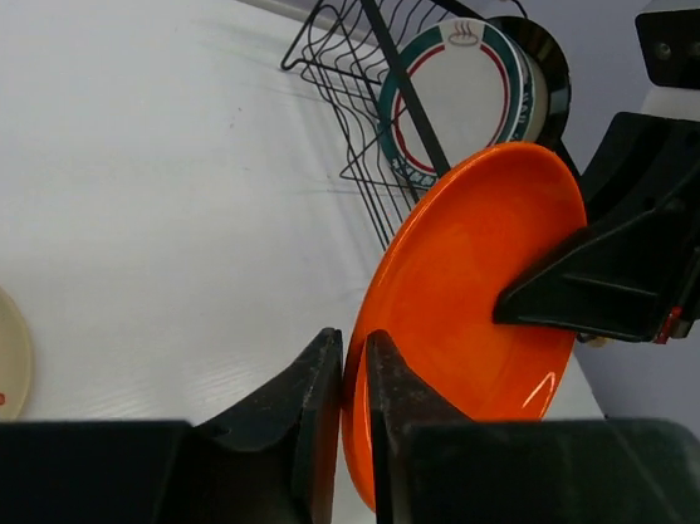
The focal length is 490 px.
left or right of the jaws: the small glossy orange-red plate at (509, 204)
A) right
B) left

A) right

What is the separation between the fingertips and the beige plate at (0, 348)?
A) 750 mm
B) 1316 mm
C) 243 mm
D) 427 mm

C) 243 mm

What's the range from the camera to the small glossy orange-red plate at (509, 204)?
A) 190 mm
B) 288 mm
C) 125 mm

A) 190 mm

